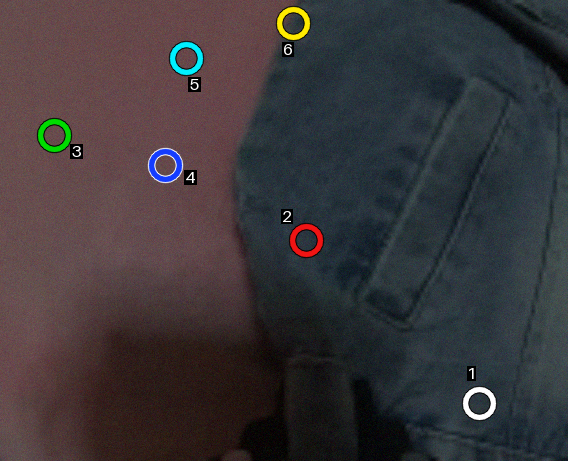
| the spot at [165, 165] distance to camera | 133 mm |
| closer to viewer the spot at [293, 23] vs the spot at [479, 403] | The spot at [479, 403] |
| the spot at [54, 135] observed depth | 129 mm |
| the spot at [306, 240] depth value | 136 mm |
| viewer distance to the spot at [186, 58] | 146 mm |
